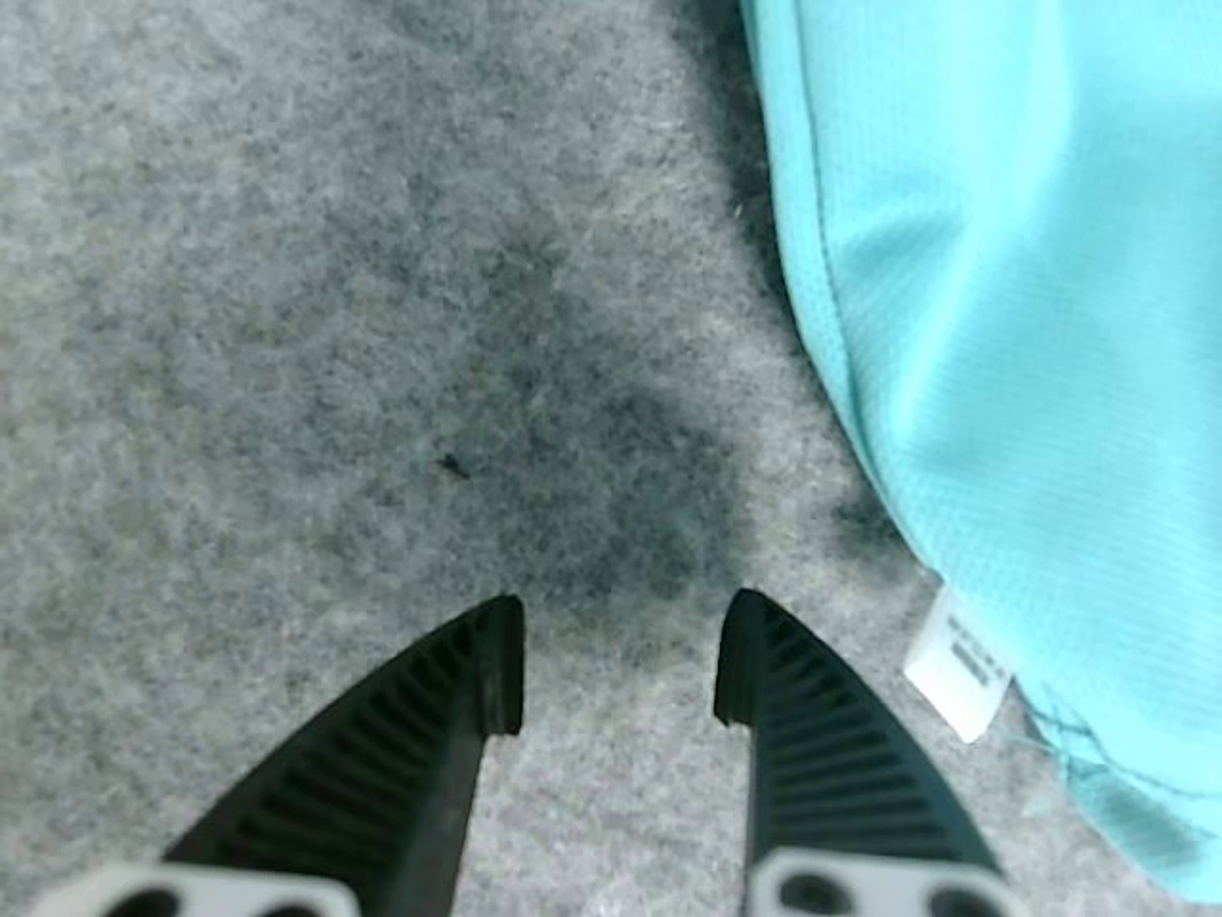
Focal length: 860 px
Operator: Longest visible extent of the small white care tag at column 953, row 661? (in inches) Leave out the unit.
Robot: 0.7
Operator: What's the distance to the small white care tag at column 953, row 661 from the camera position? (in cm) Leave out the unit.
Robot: 13.8
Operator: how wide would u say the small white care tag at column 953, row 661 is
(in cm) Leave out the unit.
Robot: 1.2
